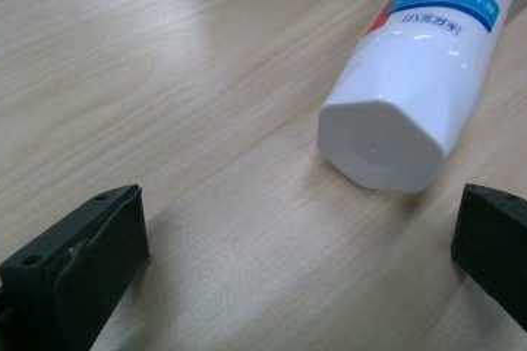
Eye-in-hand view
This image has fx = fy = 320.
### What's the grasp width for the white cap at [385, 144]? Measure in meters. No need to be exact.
~0.03 m.

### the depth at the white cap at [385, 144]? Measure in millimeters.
~84 mm.

